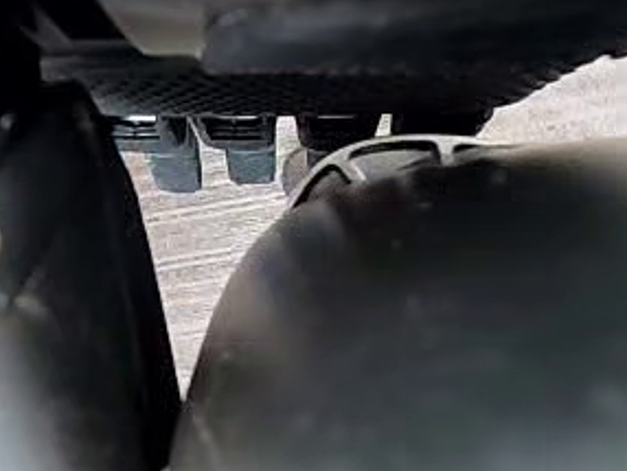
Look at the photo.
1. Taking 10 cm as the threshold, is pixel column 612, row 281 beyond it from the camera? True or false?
False
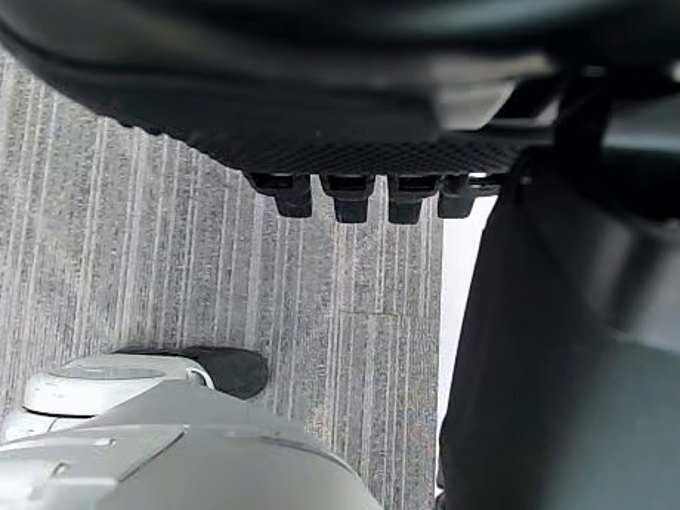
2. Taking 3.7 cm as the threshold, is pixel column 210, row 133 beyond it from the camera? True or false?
True
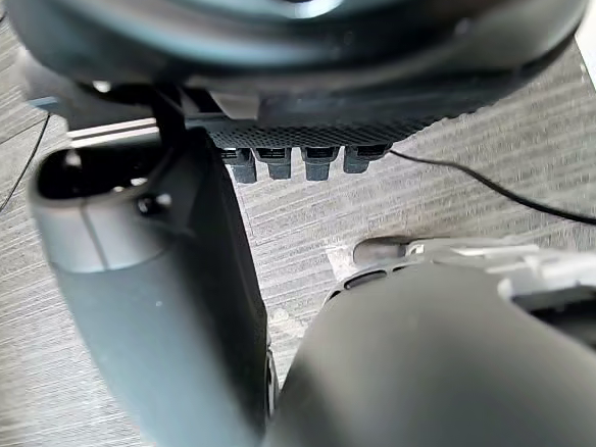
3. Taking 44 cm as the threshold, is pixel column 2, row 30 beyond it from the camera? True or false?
True
